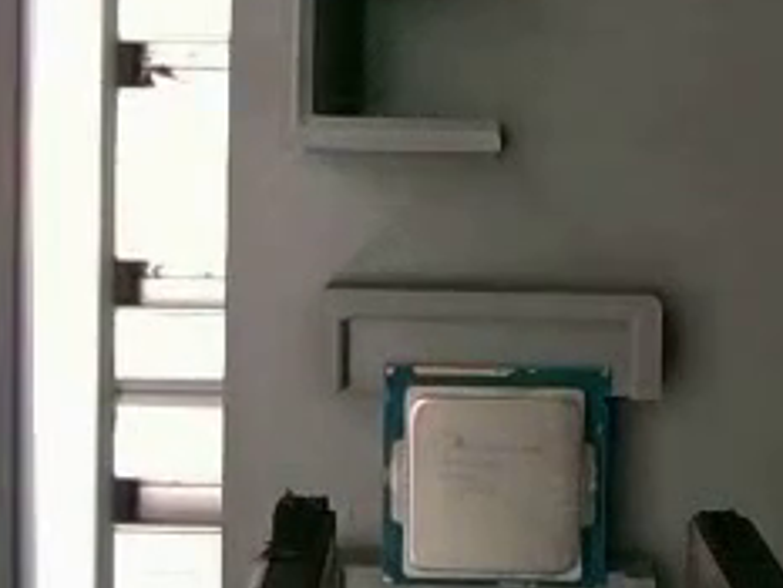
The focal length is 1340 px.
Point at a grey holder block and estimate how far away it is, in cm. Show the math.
Location: (378, 327)
Edges: (329, 338), (659, 346)
Apparent size = sqrt((659 - 329)^2 + (346 - 338)^2) = 330 px
Physical size ≈ 5.5 cm
Distance from the camera = focal length * physical size / apparent size = 1340 * 5.5 / 330 = 22.3 cm
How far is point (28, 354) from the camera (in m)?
0.245
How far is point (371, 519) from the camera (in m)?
0.231
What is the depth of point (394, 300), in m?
0.225
